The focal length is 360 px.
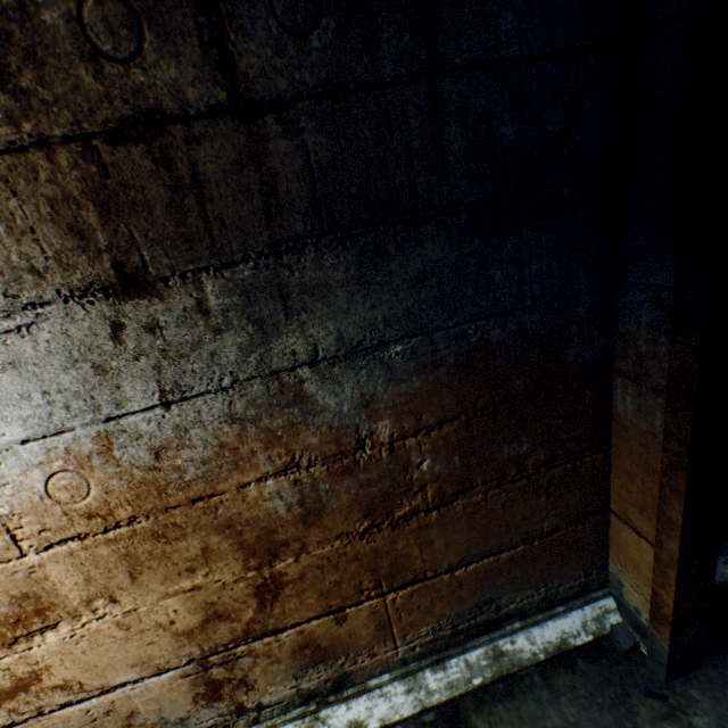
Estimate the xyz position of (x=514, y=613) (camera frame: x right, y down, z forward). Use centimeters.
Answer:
(67, 112, 163)

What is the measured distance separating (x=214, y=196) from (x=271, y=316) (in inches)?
13.0

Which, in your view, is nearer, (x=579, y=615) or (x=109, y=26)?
(x=109, y=26)

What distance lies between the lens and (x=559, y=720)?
1.44 m

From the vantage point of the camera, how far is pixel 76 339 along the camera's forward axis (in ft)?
3.11

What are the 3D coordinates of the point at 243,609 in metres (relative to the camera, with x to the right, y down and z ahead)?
(-0.43, 0.88, 1.31)

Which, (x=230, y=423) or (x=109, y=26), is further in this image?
(x=230, y=423)

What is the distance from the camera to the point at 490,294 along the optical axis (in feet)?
3.78

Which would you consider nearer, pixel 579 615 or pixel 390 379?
pixel 390 379

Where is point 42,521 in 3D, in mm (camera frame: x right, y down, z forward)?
(-941, 461, 1065)

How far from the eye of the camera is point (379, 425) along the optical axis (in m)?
1.21

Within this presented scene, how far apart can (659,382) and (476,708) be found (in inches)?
59.4

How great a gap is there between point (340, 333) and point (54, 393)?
79 centimetres

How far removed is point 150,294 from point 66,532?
78 cm

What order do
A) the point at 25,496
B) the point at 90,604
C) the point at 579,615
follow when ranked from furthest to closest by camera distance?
the point at 579,615, the point at 90,604, the point at 25,496

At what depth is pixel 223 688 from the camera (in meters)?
1.40

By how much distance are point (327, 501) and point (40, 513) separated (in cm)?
84

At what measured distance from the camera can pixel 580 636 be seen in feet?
5.39

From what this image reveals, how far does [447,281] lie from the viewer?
1112mm

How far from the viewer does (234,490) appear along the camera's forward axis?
1166 mm

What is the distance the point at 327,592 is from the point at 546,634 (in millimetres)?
1064

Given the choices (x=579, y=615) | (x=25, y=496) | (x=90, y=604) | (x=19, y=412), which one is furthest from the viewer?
(x=579, y=615)

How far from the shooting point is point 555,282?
1190 millimetres
